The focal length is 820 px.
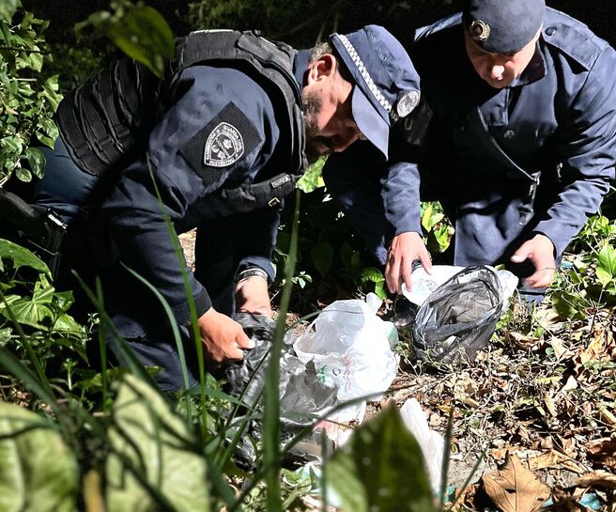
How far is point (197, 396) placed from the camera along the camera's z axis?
8.17 feet

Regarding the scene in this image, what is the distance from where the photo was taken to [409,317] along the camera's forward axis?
3.63 meters

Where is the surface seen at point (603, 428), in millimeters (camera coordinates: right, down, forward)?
(991, 580, 2787)

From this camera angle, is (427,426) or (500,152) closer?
(427,426)

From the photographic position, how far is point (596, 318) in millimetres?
3349

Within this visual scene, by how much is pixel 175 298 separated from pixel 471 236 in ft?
5.87

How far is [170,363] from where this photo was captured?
315 centimetres

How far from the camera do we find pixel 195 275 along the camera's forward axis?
11.9 feet

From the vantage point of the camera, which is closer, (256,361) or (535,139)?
(256,361)

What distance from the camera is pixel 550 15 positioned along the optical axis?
372cm

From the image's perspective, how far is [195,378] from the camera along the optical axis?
330 centimetres

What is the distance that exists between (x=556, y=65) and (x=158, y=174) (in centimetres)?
199

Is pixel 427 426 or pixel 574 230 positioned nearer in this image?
pixel 427 426

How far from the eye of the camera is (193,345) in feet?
10.4

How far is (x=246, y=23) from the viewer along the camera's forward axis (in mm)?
7479

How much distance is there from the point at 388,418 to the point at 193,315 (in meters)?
0.64

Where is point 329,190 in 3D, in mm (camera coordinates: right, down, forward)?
(104, -326, 4074)

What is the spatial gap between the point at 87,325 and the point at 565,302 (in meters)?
1.95

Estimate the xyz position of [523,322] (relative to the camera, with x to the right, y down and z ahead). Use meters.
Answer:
(0.89, 0.27, 3.41)

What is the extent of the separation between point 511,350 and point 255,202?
126cm

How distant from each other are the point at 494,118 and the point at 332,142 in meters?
1.09
